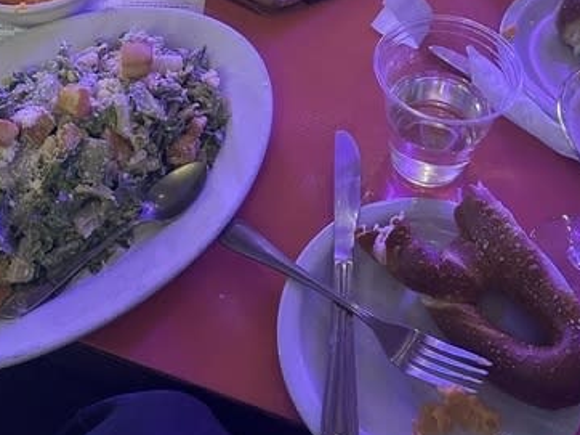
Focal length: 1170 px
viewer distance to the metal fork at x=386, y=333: 673 mm
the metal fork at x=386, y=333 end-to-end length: 170 mm
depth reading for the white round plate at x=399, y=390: 680 mm
